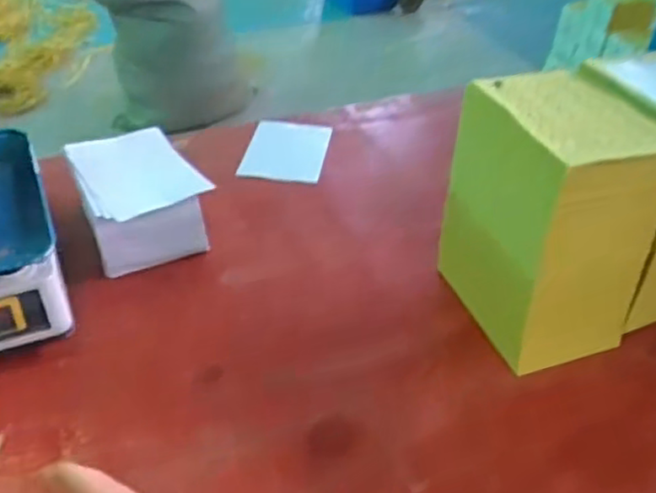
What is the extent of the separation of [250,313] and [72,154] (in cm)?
28.8

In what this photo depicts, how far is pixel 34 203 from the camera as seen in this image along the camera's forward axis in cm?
62.9

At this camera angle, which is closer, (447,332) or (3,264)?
(3,264)

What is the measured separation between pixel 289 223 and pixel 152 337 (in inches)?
8.26

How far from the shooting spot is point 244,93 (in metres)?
2.388

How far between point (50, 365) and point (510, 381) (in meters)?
0.425

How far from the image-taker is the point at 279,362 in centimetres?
61.3

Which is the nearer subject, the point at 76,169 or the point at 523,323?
the point at 523,323

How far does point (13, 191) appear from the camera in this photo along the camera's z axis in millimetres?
652

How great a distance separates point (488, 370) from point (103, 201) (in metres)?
0.419

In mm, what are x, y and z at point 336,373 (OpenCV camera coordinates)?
(7, 118, 611)

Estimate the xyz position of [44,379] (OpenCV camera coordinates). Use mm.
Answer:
(-256, 120, 594)

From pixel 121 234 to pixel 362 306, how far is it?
0.838ft

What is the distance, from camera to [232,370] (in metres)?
0.608

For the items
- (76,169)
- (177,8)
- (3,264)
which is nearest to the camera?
(3,264)

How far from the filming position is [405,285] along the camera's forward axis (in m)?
0.686

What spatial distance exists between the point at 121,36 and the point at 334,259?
1762mm

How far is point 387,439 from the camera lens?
0.570m

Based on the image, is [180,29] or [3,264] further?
[180,29]

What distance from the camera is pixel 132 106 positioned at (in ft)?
7.814

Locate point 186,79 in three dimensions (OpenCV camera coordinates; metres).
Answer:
(-0.481, -0.567, 2.238)

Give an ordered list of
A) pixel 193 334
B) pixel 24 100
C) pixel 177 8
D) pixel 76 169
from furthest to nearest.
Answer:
1. pixel 24 100
2. pixel 177 8
3. pixel 76 169
4. pixel 193 334

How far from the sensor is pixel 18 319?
23.13 inches
